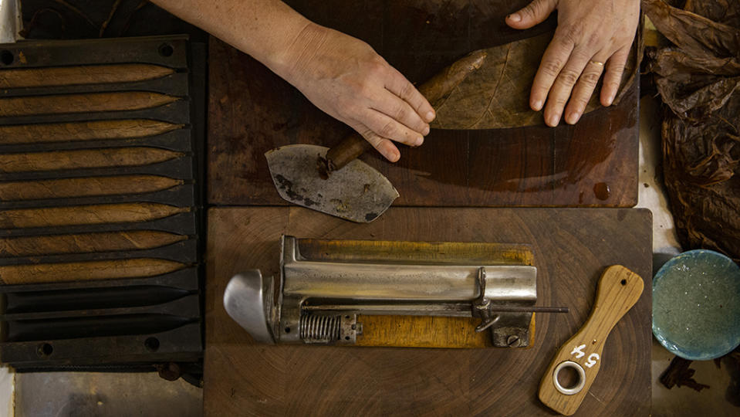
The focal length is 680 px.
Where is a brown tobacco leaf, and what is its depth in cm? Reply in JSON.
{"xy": [507, 89], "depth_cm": 58.5}
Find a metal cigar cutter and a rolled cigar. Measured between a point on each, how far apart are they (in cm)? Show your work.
Metal cigar cutter: pixel (379, 293), depth ≈ 55.6 cm
Rolled cigar: pixel (426, 89), depth ≈ 56.2 cm
Gap across the image ≈ 17.3 cm
Depth gap = 56.2 - 55.6 = 0.6 cm
Total distance = sqrt(gap across the image^2 + depth gap^2) = sqrt(17.3^2 + 0.6^2) = 17.3 cm
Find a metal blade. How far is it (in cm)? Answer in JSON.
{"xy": [334, 191], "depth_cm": 58.6}
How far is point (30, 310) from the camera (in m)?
0.592
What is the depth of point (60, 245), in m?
0.586
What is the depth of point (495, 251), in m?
0.582
